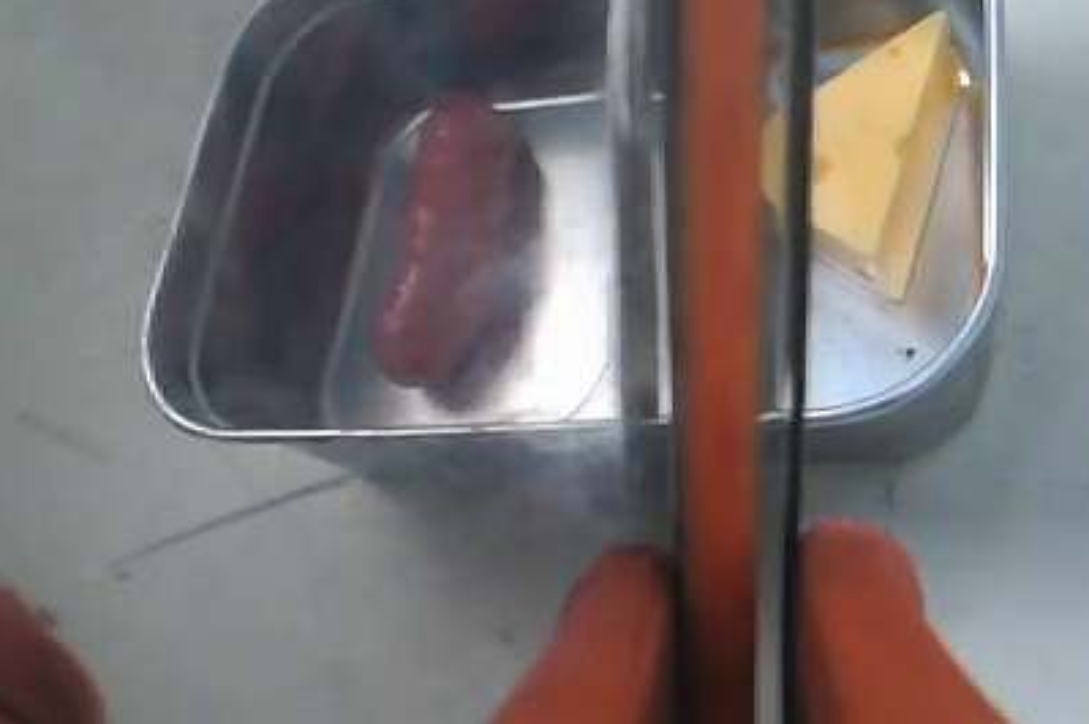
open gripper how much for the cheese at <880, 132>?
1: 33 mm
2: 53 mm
1: 33 mm
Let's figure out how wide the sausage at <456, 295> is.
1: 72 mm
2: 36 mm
2: 36 mm
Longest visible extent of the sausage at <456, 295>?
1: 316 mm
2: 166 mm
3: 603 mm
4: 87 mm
4: 87 mm
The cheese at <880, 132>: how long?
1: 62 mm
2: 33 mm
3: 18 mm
1: 62 mm
